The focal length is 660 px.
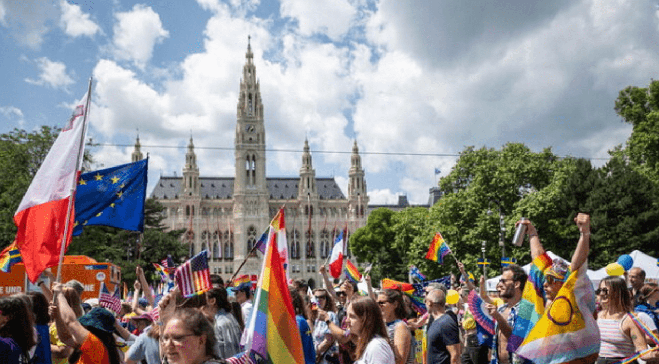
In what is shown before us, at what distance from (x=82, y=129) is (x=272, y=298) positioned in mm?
3976

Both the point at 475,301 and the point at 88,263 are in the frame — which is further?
the point at 88,263

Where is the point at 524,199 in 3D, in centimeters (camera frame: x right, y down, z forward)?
(1111, 99, 3759)

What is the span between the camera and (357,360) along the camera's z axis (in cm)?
469

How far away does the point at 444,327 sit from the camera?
21.0ft

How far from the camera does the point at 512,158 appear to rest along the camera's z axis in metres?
40.6

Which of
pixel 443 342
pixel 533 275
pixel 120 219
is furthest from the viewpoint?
pixel 120 219

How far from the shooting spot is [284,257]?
11.6m

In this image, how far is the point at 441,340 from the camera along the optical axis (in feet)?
21.0

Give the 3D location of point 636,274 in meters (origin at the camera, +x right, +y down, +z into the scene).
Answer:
(3.79, 1.15, 8.16)

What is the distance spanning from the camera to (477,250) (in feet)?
124

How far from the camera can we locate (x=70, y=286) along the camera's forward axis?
19.8 ft

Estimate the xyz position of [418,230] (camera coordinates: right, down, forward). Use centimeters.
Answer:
(614, 333, 4556)

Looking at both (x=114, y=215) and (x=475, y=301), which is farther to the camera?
(x=114, y=215)

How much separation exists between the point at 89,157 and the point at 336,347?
3283 cm

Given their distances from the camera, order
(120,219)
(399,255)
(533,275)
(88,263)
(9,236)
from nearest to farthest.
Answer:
(533,275)
(120,219)
(88,263)
(9,236)
(399,255)

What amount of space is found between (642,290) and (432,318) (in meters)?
2.82

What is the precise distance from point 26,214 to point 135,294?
2.28 meters

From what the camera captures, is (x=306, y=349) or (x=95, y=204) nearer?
(x=306, y=349)

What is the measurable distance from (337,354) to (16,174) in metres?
31.3

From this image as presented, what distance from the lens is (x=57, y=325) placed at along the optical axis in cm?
525

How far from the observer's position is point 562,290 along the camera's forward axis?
4.82 m

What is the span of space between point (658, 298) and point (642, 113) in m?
28.5
